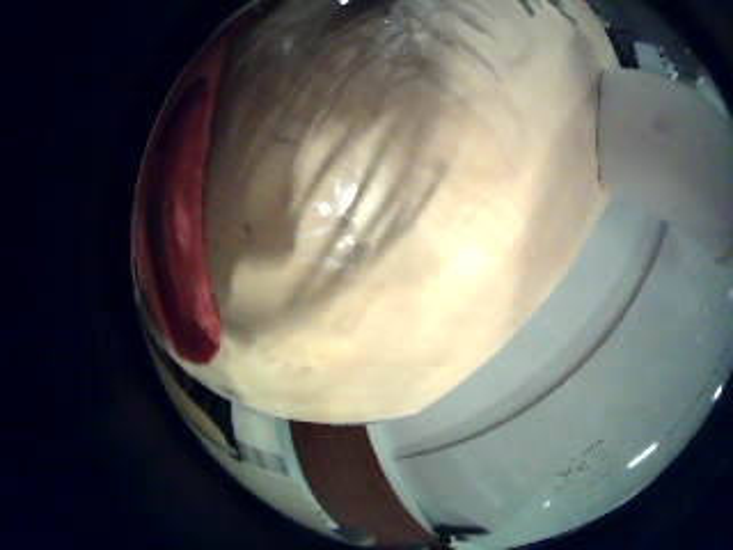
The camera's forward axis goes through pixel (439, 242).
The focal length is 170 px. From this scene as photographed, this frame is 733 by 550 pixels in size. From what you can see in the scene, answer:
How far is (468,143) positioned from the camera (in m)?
0.07

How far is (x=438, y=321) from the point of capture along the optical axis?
0.409ft

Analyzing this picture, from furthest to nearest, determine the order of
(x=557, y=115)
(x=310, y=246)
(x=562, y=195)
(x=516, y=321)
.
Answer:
(x=516, y=321)
(x=562, y=195)
(x=557, y=115)
(x=310, y=246)

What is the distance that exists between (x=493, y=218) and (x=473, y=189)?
0.084ft

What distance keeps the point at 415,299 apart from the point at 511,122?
114 mm

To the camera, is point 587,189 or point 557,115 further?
point 587,189

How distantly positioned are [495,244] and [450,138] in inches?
2.81

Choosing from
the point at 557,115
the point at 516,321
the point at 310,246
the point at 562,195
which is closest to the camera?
the point at 310,246

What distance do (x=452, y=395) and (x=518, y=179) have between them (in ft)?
3.18

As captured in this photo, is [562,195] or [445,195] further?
[562,195]

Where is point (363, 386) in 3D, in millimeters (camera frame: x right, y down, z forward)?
(-77, 146, 132)

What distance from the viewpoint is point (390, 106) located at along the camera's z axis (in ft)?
0.17

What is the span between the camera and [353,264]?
74 mm

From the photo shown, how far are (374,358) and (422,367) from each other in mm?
67

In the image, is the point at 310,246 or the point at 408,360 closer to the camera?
the point at 310,246

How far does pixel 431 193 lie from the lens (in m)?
0.07

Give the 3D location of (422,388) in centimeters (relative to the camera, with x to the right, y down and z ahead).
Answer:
(-2.4, 20.7, 19.6)

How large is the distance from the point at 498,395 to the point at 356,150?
871 millimetres

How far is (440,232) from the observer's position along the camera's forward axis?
0.09 m

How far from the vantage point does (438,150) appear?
0.07m

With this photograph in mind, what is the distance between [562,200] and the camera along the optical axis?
12.7cm

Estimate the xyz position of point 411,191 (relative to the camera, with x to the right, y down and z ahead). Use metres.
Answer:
(-0.012, -0.022, 0.071)

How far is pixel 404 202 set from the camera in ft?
0.24
